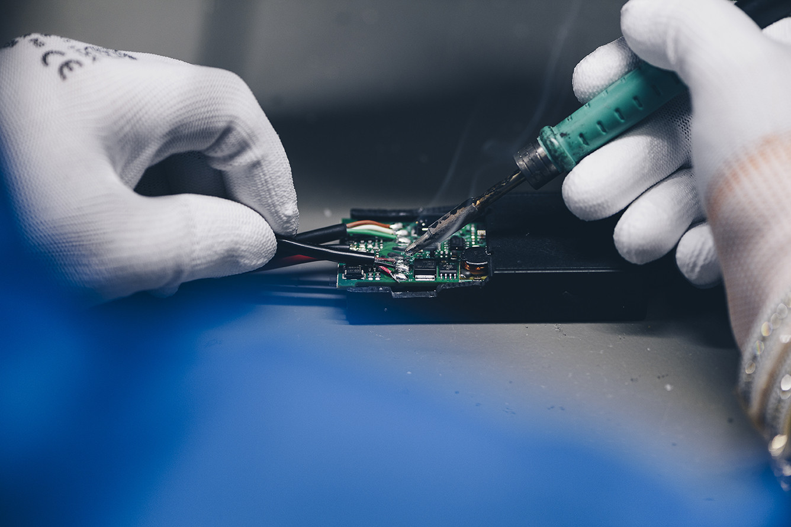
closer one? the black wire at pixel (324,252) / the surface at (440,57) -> the black wire at pixel (324,252)
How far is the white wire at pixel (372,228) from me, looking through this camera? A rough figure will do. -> 14 inches
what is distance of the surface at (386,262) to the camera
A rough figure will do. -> 13 inches
